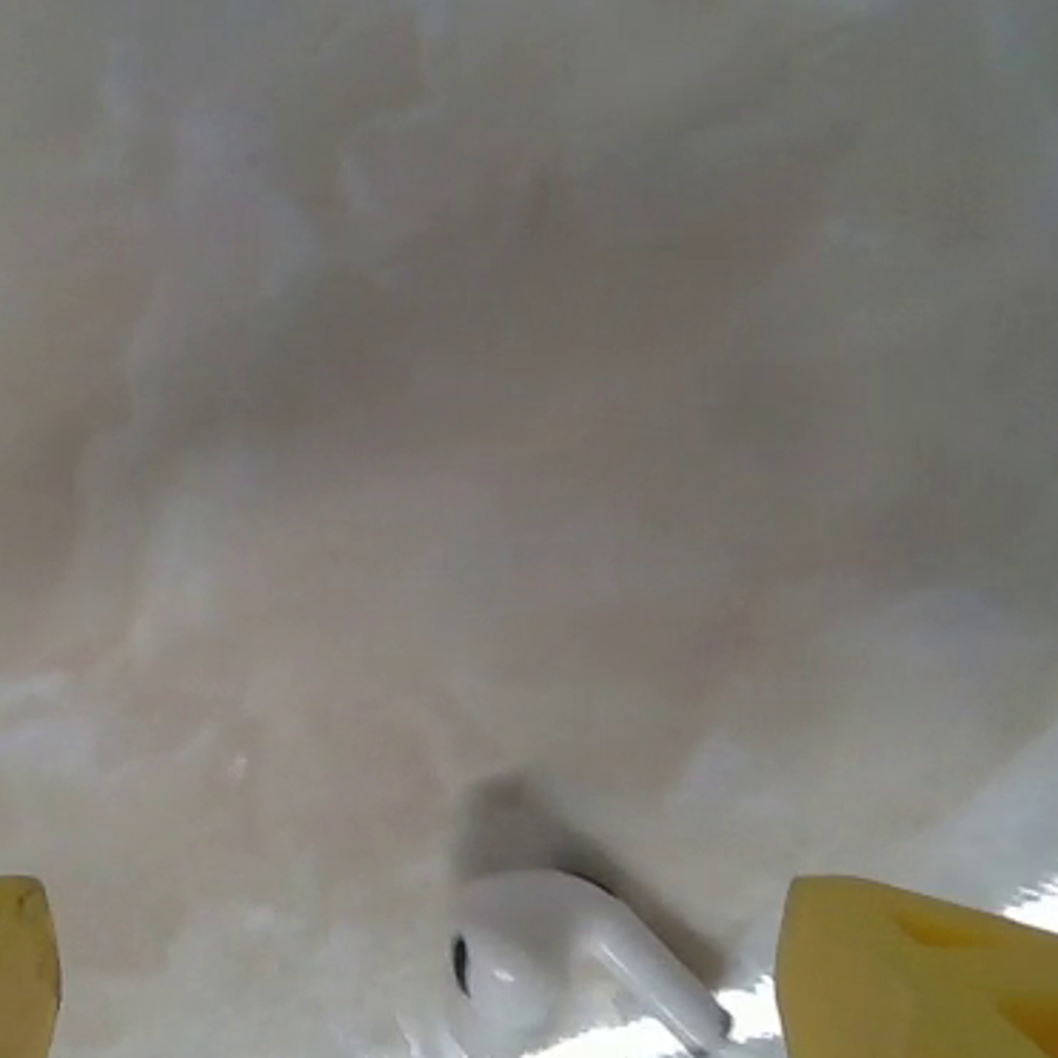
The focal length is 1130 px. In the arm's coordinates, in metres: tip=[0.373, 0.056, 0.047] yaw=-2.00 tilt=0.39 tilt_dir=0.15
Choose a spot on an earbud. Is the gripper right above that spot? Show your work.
Earbud: pixel (529, 925)
Spot straight below the gripper: (486, 773)
Offset right in the picture ≈ 0.006 m
Offset up in the picture ≈ -0.013 m
Picture right, in the arm's axes = (cos(yaw), sin(yaw)) = (cos(-2.00), sin(-2.00)) = (-0.416, -0.909)
Picture up, in the arm's axes = (-sin(yaw), cos(yaw)) = (0.909, -0.416)
Move = offset right × picture right + offset up × picture up = 0.006 × (-0.416, -0.909) + (-0.013) × (0.909, -0.416) = (-0.014, 0.000) m
New position = tip + move = (0.373, 0.056) + (-0.014, 0.000) = (0.359, 0.056) m
Length of the move = √((-0.014)² + 0.000²) = 0.014 m
Lined up (within 0.02 m)? 0.014 < 0.02, so yes
